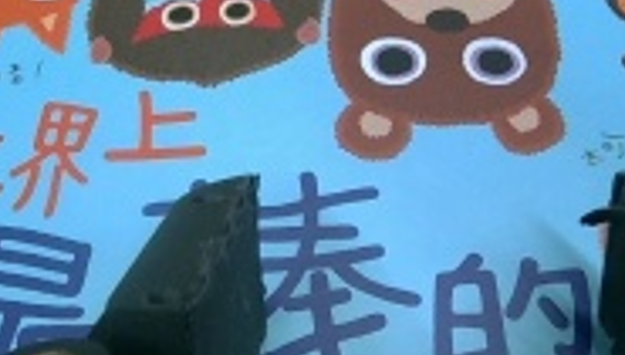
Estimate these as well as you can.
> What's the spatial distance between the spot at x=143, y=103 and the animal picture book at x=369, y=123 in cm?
The distance is about 4.0 centimeters.
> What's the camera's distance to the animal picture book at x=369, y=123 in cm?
Roughly 12.7 centimeters.
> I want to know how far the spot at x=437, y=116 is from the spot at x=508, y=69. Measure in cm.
Close to 1.7 centimeters.
